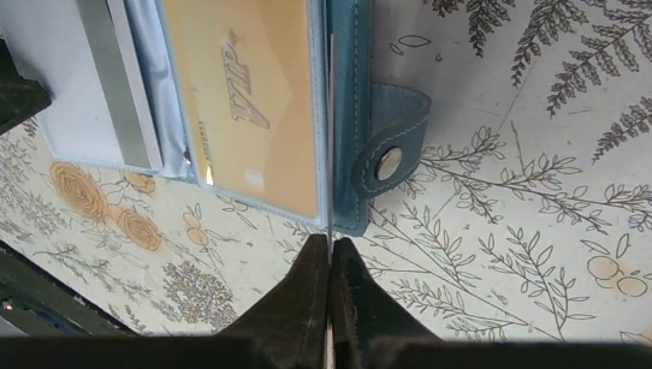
Depth-wise, of pixel (590, 311) and pixel (590, 119), the nearer is pixel (590, 119).
The direct distance between pixel (292, 321) and pixel (176, 194) works out to 17 centimeters.
The photo places pixel (11, 144) at a depth of 29 centimeters.
